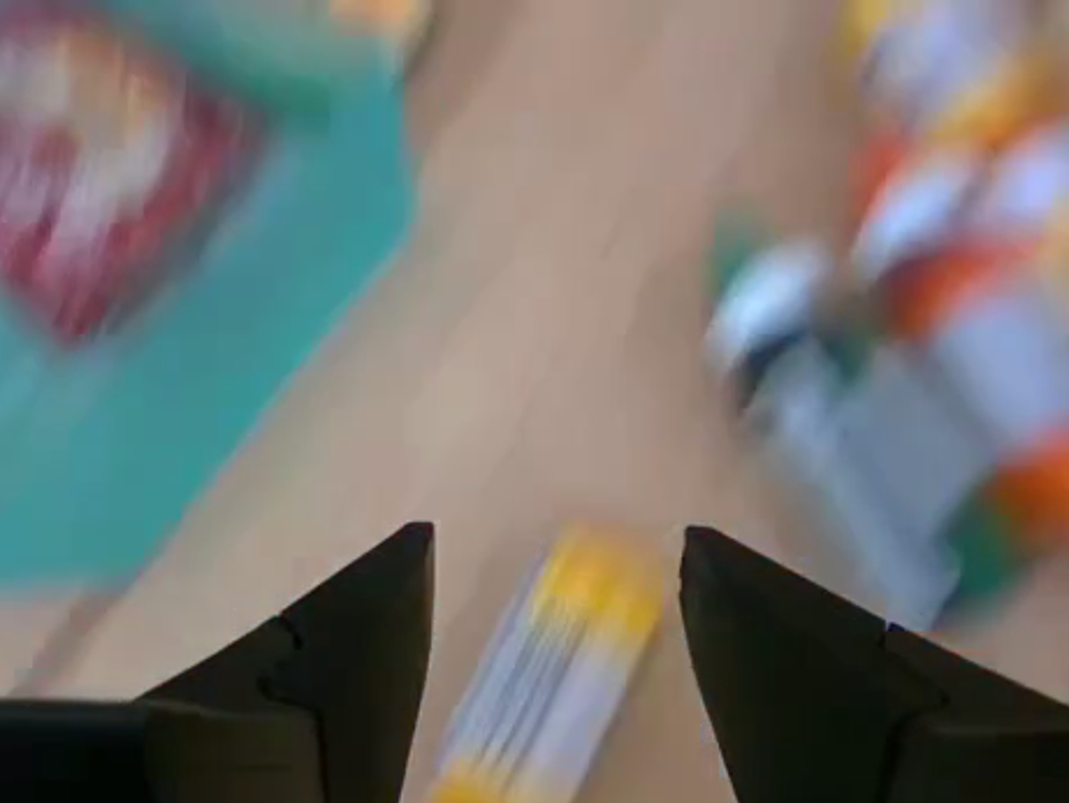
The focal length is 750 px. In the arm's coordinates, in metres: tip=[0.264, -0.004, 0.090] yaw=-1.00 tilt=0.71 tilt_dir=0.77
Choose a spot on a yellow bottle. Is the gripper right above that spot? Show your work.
Yellow bottle: at (548, 674)
Where the gripper would land: (579, 610)
Gap right in the image ≈ -0.008 m
Gap up in the image ≈ -0.014 m
Image right, in the arm's axes = (cos(yaw), sin(yaw)) = (cos(-1.00), sin(-1.00)) = (0.540, -0.841)
Image up, in the arm's axes = (-sin(yaw), cos(yaw)) = (0.841, 0.540)
Move = gap right * image right + gap up * image up = -0.008 * (0.540, -0.841) + (-0.014) * (0.841, 0.540) = (-0.016, -0.001) m
Target = tip + move = (0.264, -0.004) + (-0.016, -0.001) = (0.248, -0.005) m
Length of the move = sqrt((-0.016)^2 + (-0.001)^2) = 0.016 m
Lined up (within 0.02 m)? 0.016 < 0.02, so yes
